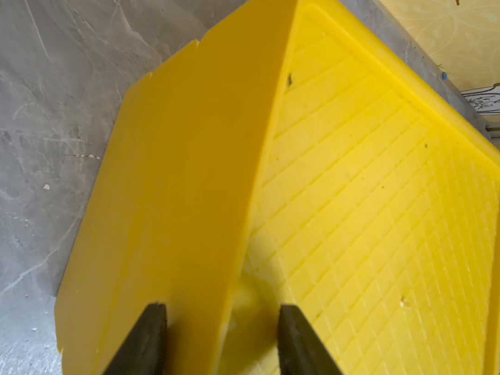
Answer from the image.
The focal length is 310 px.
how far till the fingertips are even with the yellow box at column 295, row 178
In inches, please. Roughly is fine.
Around 1 inch forward.
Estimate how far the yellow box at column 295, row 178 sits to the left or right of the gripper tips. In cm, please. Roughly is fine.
3 centimetres right, more or less.
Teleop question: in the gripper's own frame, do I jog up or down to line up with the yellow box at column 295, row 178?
It's up in the gripper's frame.
